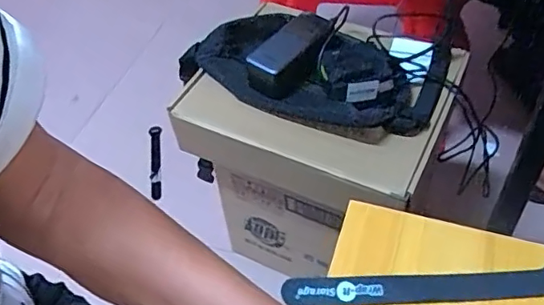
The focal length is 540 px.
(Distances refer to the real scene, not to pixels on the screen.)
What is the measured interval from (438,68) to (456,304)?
1.568ft

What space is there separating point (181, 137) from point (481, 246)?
17.99 inches

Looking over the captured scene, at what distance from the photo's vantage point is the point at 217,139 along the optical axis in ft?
2.26

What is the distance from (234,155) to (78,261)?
0.38m

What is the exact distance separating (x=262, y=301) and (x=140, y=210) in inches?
3.79

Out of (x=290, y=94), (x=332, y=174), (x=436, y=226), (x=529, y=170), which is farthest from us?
(x=529, y=170)

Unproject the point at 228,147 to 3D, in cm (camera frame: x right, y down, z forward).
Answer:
(-5.5, -0.7, 68.9)

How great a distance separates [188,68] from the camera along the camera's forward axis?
0.74 meters

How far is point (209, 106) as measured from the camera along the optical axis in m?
0.70

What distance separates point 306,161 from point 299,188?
65mm

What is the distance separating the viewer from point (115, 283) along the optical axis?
1.064 feet

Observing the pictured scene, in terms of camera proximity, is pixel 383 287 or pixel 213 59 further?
pixel 213 59

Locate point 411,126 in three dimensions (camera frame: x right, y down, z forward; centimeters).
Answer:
(16.8, -3.2, 63.9)

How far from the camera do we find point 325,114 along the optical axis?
2.152 ft

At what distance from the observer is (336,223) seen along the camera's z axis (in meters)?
0.75

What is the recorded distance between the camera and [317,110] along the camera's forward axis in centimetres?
66.0

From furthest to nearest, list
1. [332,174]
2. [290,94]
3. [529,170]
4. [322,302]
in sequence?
[529,170]
[290,94]
[332,174]
[322,302]

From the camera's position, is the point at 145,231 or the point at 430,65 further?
the point at 430,65

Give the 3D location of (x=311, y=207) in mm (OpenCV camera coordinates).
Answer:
(55, 75, 736)

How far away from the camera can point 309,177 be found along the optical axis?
64.2cm

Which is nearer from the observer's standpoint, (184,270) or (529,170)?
(184,270)

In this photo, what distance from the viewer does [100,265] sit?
321mm

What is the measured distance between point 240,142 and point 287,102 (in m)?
0.08
